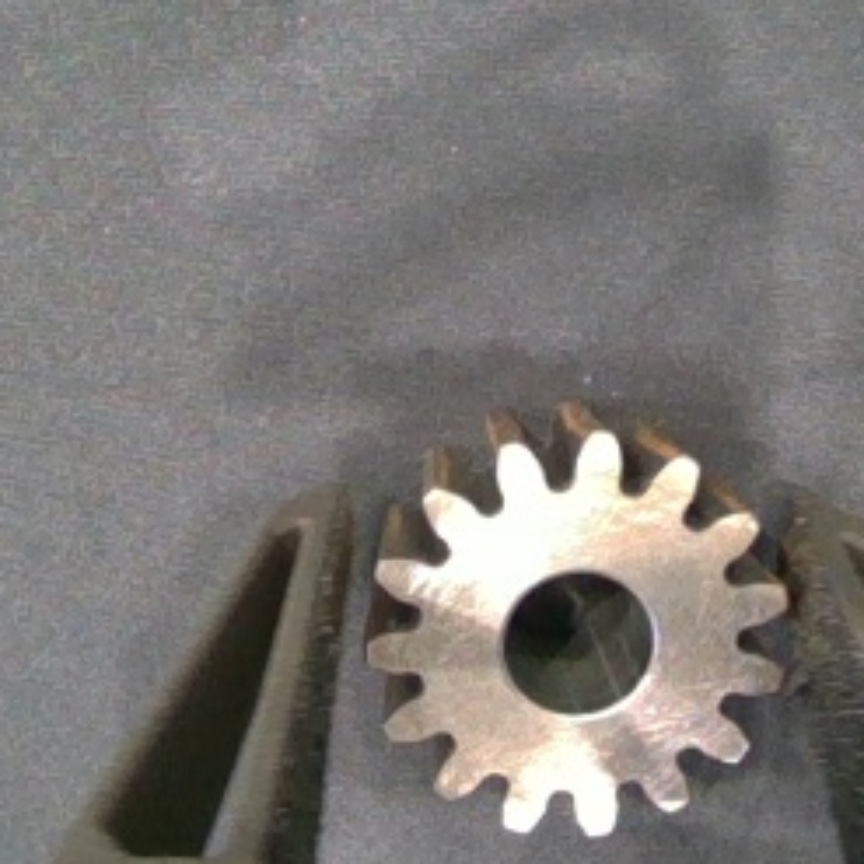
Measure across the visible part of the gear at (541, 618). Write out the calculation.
Actual size ≈ 3.8 cm
Endpoints: (381, 610), (747, 629)
Size in the image = sqrt((747 - 381)^2 + (629 - 610)^2) = 366 px
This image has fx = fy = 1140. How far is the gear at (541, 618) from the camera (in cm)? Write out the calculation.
Depth = focal length * actual size / size in the image = 1140 * 3.8 / 366 = 11.8 cm
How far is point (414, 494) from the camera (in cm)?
13.5
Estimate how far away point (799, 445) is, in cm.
13.6
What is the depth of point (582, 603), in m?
0.127
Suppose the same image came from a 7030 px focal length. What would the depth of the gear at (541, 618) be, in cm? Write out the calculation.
Depth = focal length * actual size / size in the image = 7030 * 3.8 / 366 = 73.0 cm
